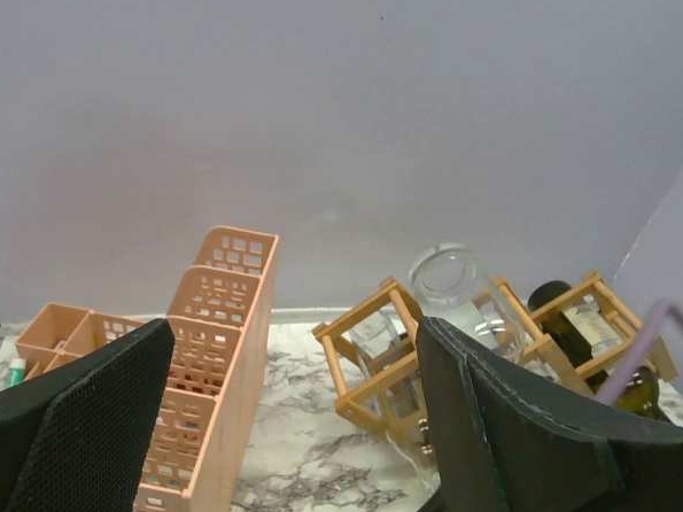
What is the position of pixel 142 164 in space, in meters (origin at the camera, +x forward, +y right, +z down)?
(0.671, -0.273, -0.125)

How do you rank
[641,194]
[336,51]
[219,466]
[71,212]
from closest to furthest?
[219,466] < [336,51] < [71,212] < [641,194]

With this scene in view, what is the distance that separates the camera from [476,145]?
783mm

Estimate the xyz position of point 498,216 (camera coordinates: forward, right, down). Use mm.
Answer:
(884, 274, -69)

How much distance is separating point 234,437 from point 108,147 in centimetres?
40.9

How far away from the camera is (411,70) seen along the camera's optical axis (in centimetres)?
68.4

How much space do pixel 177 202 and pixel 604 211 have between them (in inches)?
29.93

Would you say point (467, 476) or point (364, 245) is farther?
point (364, 245)

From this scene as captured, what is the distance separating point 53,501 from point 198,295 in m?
0.47

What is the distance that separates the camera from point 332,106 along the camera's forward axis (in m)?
0.69

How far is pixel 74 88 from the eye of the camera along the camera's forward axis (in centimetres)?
59.2

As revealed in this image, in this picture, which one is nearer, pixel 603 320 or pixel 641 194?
pixel 603 320

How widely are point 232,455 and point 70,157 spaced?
0.44 m

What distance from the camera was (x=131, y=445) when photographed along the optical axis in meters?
0.11

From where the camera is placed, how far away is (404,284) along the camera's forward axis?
928 mm

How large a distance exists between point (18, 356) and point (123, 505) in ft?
2.13

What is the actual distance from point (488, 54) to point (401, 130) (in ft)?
0.50

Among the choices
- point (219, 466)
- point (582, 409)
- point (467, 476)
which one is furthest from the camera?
point (219, 466)

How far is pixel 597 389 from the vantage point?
2.177 feet

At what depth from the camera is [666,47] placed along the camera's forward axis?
761 mm

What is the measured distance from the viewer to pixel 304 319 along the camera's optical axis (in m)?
0.88

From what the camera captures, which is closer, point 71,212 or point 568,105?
point 71,212

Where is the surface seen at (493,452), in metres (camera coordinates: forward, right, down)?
(0.092, 0.028, 0.036)
